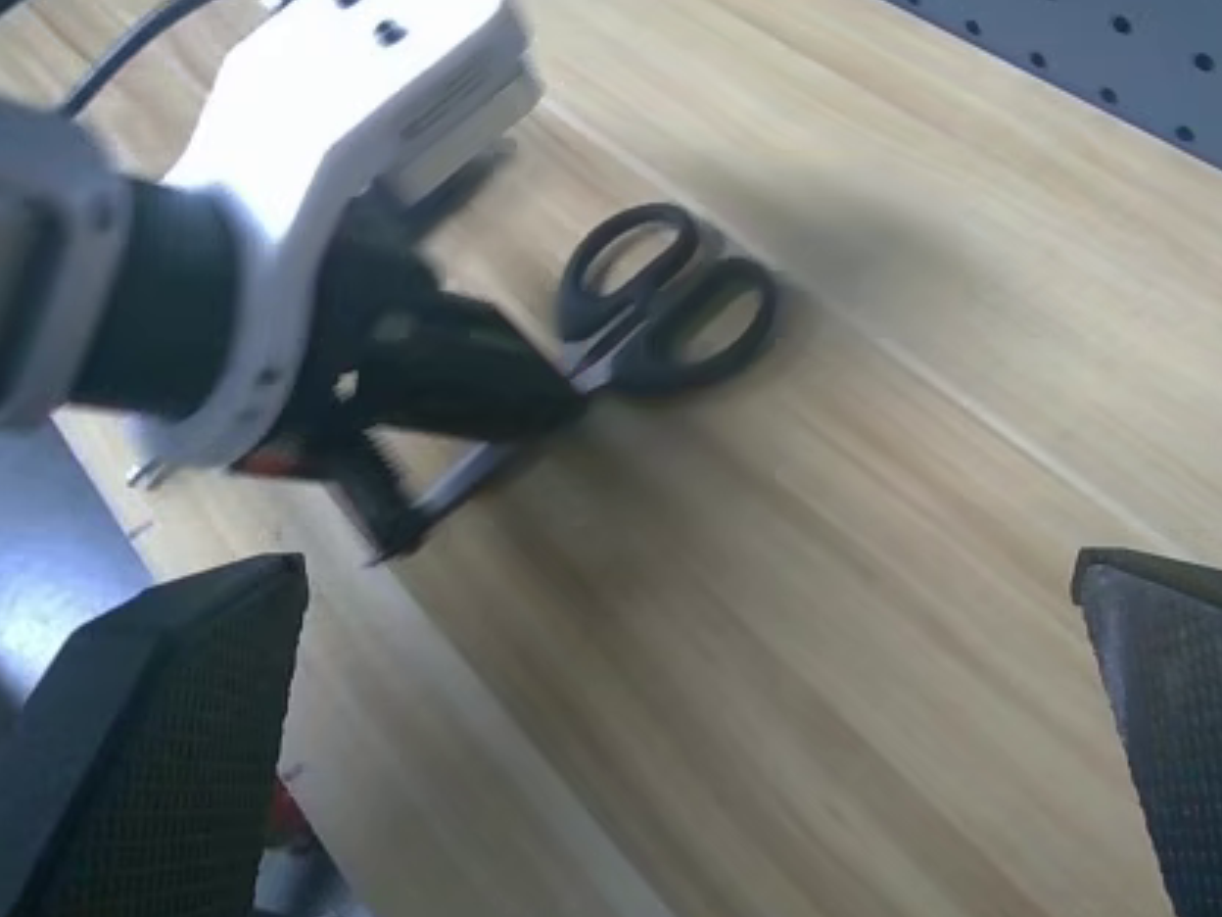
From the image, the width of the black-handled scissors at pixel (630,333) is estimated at 6.5 centimeters.
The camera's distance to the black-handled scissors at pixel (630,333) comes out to 33.2 centimeters.
